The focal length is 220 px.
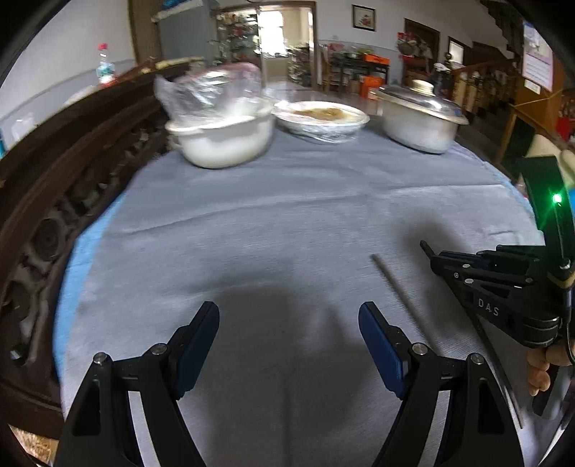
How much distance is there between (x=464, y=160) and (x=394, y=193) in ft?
1.004

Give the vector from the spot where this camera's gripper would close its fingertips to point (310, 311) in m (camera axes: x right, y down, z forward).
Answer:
(0.018, 0.016, 0.038)

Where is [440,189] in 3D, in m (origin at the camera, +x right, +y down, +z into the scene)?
(0.234, -0.087, 0.270)

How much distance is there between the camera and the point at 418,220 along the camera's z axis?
22.9cm

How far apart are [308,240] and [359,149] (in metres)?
0.234

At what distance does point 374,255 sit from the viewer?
7.85 inches

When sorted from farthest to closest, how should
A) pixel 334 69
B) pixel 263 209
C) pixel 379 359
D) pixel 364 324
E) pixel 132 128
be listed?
pixel 334 69 → pixel 132 128 → pixel 263 209 → pixel 364 324 → pixel 379 359

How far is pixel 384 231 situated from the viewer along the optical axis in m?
0.218

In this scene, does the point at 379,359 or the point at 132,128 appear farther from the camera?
the point at 132,128

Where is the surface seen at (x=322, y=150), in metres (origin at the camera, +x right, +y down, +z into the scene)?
(0.060, -0.160, 0.341)

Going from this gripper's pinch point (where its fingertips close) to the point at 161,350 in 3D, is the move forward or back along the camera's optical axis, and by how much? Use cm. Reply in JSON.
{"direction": "back", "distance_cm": 6.1}

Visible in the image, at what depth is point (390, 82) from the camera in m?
3.152

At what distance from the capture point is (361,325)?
0.361 ft

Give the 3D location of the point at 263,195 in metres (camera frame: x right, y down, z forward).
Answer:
(-0.029, -0.062, 0.265)

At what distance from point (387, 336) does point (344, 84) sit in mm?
4416

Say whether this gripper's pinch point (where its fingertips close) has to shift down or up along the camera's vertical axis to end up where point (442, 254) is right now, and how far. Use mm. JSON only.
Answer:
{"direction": "up", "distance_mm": 27}

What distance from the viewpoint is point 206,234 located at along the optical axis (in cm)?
22.8

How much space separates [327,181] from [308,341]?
0.667 ft

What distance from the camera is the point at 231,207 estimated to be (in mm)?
253

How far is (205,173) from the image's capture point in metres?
0.311

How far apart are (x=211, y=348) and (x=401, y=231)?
218mm

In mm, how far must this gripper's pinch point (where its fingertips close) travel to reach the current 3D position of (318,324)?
46

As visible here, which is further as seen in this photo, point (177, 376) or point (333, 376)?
point (333, 376)

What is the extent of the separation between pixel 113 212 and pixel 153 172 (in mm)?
110

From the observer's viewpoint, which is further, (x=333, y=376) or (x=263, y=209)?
(x=263, y=209)

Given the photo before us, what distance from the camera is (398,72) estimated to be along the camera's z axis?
9.841 ft

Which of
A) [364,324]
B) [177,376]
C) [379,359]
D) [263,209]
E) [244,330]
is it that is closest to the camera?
[177,376]
